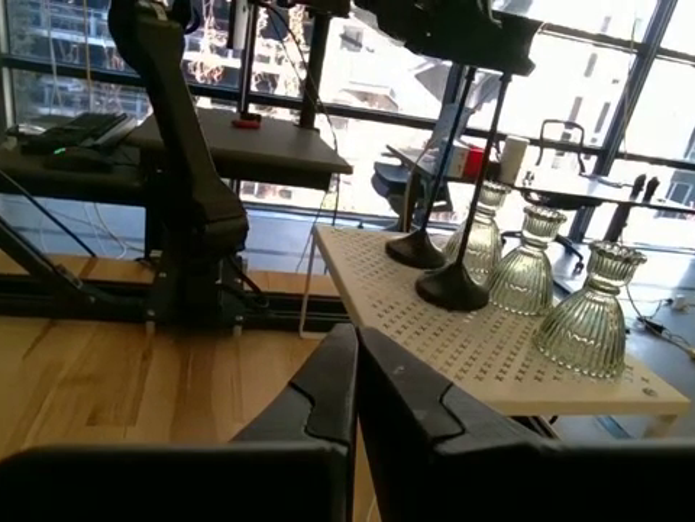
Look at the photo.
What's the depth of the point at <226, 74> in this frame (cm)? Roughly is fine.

299 centimeters

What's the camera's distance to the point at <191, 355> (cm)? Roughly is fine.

53 centimeters

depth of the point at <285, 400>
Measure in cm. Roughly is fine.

7 centimeters

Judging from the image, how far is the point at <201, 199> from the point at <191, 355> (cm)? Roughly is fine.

18 centimeters

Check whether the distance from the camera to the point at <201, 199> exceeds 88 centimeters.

Nope

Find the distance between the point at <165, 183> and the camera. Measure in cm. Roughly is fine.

91 centimeters

